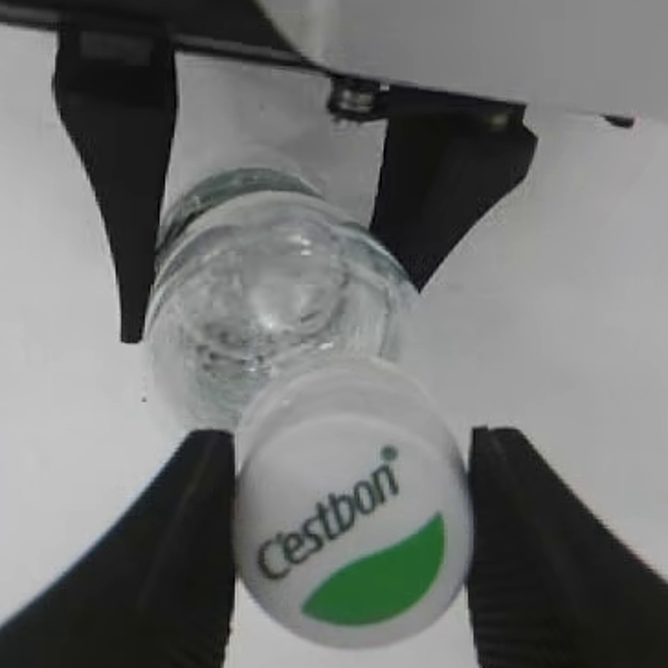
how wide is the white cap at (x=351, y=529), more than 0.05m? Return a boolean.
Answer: False
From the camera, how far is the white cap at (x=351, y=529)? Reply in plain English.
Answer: Relative to the camera, the white cap at (x=351, y=529) sits at a depth of 0.105m.
